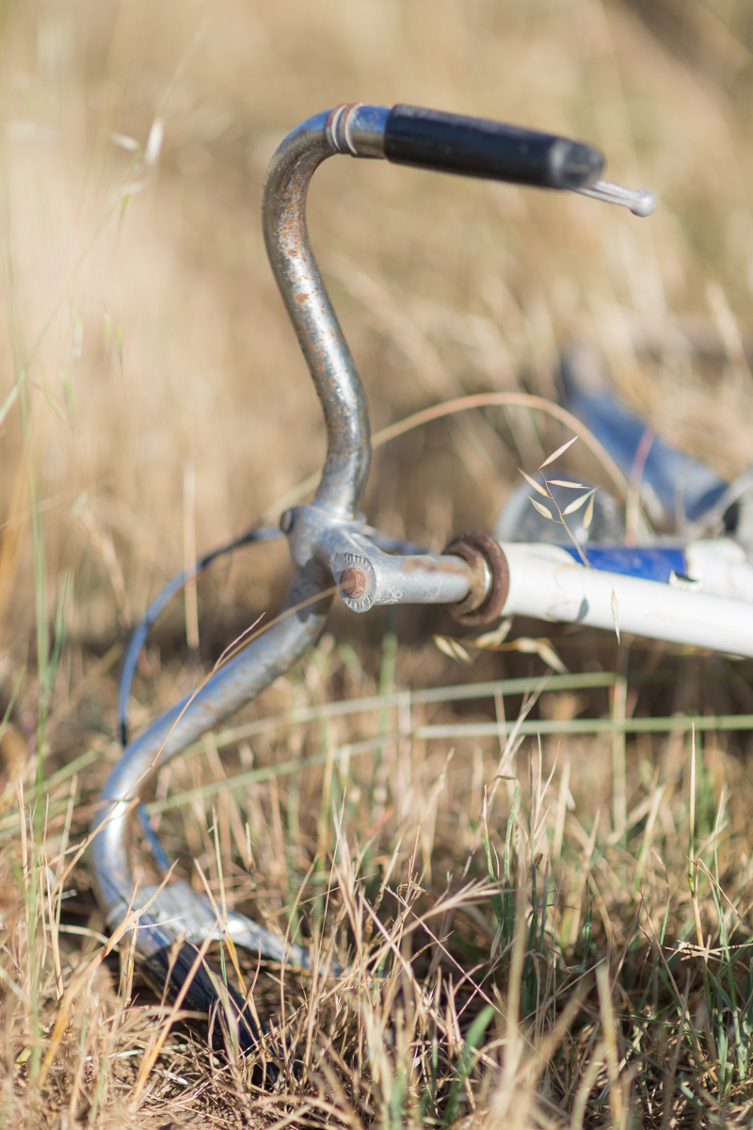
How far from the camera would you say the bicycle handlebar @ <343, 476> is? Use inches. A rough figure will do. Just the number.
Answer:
23
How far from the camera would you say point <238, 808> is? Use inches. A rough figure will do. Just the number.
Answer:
28
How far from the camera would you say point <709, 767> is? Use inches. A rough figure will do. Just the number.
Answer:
30
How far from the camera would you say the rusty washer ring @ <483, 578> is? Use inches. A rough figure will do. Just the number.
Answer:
21
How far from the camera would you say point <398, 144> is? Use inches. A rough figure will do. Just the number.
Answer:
18
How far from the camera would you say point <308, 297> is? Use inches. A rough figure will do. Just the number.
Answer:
22
